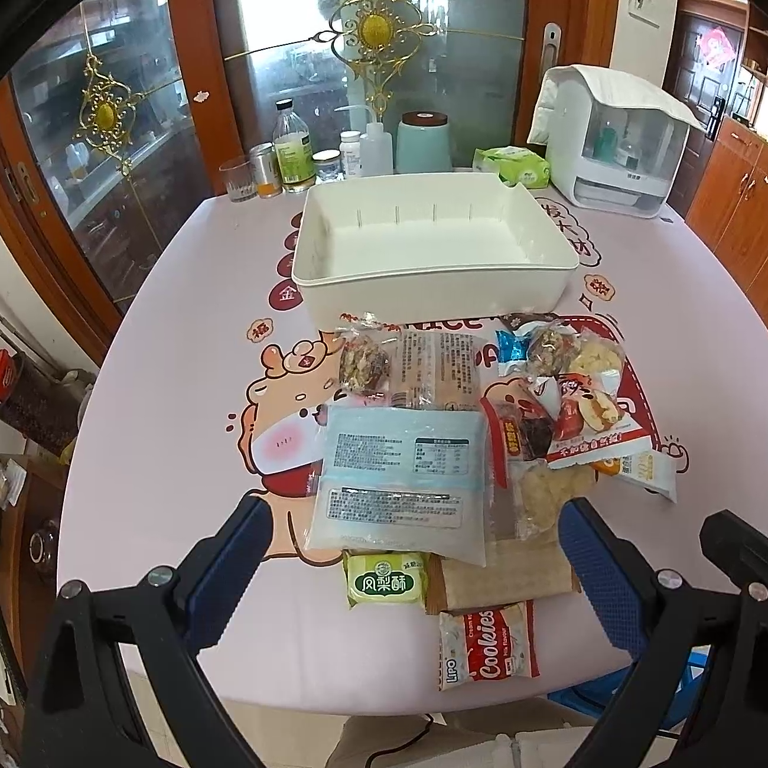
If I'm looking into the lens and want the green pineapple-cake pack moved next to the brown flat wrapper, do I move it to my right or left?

Left

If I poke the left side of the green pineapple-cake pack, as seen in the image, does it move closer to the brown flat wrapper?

Yes

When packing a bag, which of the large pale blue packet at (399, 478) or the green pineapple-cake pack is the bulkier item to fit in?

The large pale blue packet

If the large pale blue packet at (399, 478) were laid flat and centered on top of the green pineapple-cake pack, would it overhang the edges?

Yes

